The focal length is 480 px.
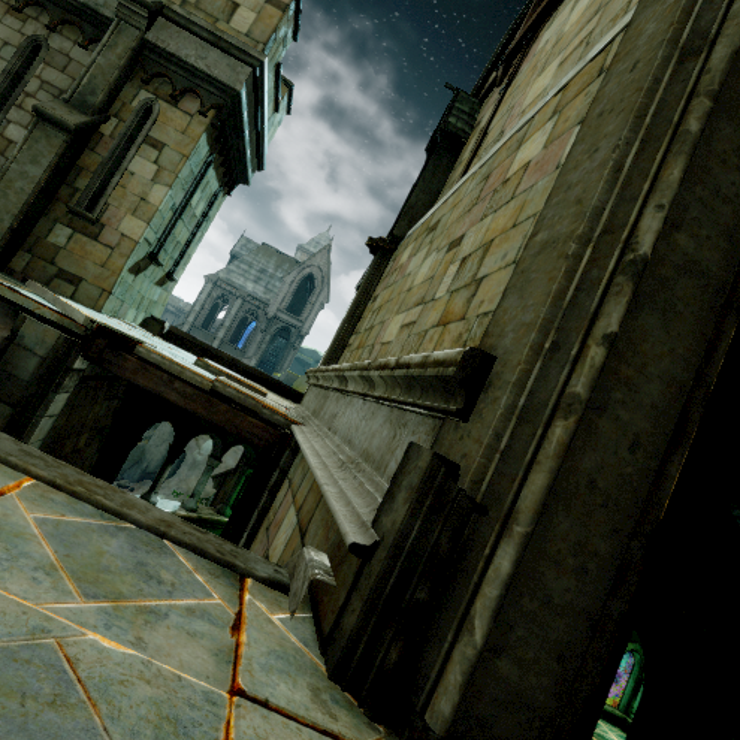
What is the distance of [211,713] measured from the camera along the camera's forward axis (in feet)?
4.36

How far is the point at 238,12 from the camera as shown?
7455mm

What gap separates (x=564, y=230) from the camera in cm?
203

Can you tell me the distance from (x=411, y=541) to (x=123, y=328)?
592 cm

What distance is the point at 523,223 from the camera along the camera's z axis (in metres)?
3.55

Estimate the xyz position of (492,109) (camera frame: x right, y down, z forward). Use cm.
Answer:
(222, -479, 865)

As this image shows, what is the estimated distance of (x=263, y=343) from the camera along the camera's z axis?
158 feet

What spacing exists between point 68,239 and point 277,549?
6.33 metres

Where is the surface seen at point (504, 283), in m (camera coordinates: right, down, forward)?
(0.91, -0.61, 3.35)

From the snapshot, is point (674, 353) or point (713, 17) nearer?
point (674, 353)

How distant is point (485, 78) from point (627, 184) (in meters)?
11.6

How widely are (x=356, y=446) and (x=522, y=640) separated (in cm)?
219

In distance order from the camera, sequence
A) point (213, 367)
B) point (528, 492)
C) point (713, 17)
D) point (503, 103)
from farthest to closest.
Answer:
point (503, 103) → point (213, 367) → point (713, 17) → point (528, 492)

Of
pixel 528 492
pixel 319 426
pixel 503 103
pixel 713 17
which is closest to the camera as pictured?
pixel 528 492

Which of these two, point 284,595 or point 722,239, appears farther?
point 284,595

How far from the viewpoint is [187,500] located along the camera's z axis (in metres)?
12.9

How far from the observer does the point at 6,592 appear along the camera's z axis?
1308 mm

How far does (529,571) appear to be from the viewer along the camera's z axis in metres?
1.69

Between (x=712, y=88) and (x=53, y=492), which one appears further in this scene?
(x=53, y=492)

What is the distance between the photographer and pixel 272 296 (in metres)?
48.4

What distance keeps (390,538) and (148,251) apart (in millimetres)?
7777

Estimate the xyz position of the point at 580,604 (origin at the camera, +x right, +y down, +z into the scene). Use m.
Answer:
(0.69, 0.77, 1.73)

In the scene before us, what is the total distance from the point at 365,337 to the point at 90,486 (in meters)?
5.92
